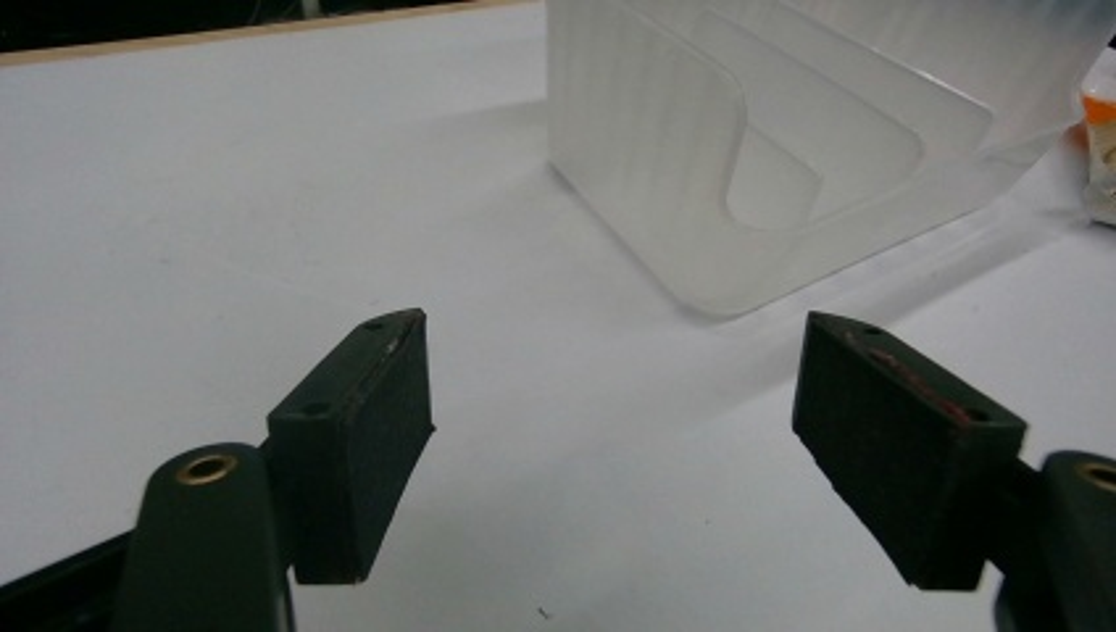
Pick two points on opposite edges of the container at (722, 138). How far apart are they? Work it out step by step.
Physical span ≈ 22.6 cm
Edge pixels: (551, 158), (1035, 158)
Span in the image = 1035 - 551 = 484 px
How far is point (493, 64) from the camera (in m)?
0.34
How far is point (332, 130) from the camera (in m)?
0.28
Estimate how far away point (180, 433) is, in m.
0.17
